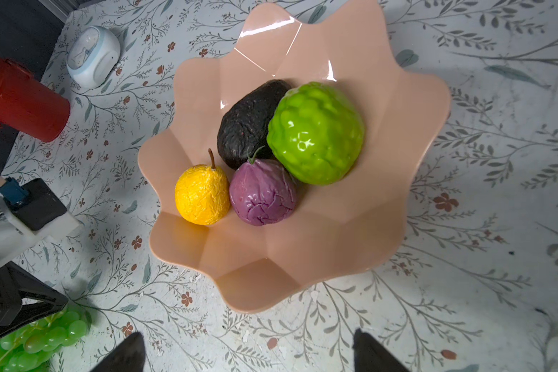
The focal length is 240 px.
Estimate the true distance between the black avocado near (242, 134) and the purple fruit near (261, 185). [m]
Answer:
About 0.052 m apart.
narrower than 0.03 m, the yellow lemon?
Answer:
No
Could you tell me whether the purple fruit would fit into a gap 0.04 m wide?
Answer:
No
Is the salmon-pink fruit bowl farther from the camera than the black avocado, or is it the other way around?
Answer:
The black avocado, I'd say.
